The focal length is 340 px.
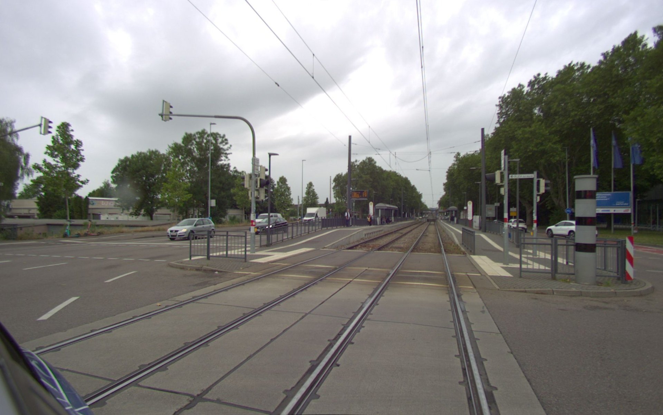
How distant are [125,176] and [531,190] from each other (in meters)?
68.1

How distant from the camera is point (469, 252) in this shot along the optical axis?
47.0 feet

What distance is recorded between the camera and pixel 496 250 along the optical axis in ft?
55.9

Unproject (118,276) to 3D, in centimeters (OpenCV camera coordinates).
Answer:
(-520, 171, 862)

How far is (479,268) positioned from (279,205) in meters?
51.8

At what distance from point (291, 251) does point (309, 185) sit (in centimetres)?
5910

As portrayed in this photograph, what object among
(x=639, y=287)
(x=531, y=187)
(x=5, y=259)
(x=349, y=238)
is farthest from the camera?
(x=531, y=187)

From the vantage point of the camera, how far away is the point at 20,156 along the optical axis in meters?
46.3

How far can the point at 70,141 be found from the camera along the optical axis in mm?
26262

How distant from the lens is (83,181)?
2733 centimetres

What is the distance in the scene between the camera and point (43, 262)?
39.3 feet

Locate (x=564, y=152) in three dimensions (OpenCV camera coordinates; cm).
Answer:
(3028, -667, 4374)

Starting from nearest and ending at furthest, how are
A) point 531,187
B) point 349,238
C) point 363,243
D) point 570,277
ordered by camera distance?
point 570,277, point 349,238, point 363,243, point 531,187

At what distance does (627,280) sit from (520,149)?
125 ft

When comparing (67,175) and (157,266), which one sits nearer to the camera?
(157,266)

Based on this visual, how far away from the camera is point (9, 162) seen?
1626 inches

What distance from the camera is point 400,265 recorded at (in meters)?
11.1

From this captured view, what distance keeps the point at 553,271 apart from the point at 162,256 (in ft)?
44.6

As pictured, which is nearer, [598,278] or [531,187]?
[598,278]

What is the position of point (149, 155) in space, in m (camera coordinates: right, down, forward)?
(-33.19, -9.23, 64.71)

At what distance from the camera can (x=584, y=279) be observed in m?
8.01

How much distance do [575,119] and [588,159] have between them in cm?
814

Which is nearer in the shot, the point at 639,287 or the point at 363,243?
the point at 639,287
